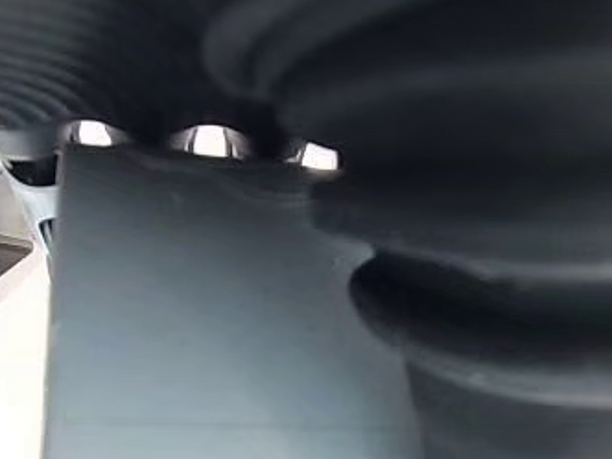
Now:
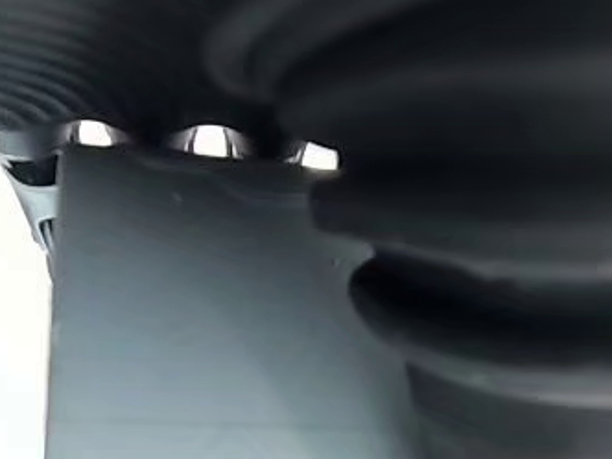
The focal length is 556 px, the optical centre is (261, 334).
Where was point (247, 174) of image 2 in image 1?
on the gripper
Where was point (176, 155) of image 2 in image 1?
on the gripper
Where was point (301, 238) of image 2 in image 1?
moved
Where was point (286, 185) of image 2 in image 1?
on the gripper
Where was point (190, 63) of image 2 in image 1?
on the gripper
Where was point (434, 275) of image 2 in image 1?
on the gripper
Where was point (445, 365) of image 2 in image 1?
on the gripper
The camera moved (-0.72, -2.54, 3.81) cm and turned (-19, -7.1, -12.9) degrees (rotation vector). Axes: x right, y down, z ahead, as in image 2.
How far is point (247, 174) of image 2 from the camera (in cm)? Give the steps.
Match in image 1: it moves with the camera, so can't triangulate
Depth by eye ≈ 8.5 cm
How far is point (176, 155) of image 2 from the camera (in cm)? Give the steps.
Match in image 1: it moves with the camera, so can't triangulate
Depth by eye ≈ 8.6 cm
